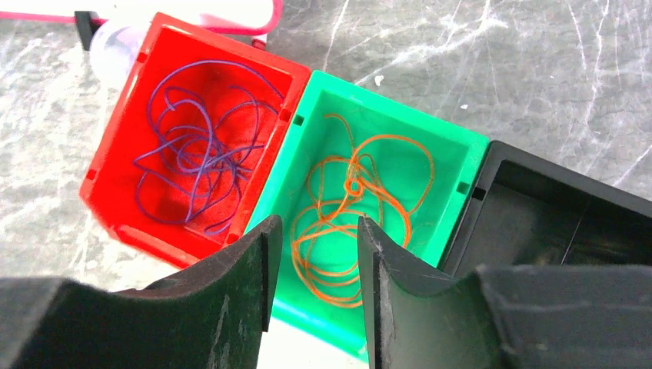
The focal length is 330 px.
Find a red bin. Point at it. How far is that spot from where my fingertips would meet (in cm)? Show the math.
Where the fingertips would meet: at (319, 225), depth ≈ 14.9 cm
Red bin: at (115, 154), depth ≈ 23.6 cm
Ahead = object depth - fingertip depth = 23.6 - 14.9 = 8.7 cm
Right of the fingertips ≈ -14.9 cm
Down from the fingertips ≈ -3.9 cm
Total distance = √(ahead² + right² + down²) = √(8.7² + (-14.9)² + (-3.9)²) = 17.7 cm
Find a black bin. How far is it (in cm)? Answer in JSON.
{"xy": [553, 207], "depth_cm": 26.9}
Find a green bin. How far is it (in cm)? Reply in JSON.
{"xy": [461, 165], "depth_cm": 20.7}
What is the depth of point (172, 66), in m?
0.246
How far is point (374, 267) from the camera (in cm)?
9.1
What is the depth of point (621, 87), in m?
0.272
